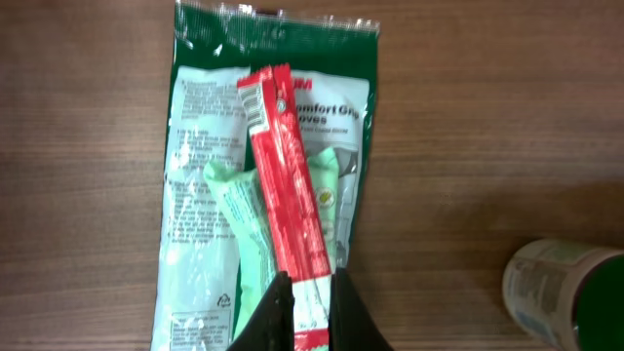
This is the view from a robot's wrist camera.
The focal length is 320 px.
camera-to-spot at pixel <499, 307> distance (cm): 21.5
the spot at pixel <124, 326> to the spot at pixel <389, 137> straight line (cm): 22.2
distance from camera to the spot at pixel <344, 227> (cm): 20.2
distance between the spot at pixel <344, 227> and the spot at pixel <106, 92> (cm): 19.2
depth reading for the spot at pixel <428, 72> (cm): 22.8
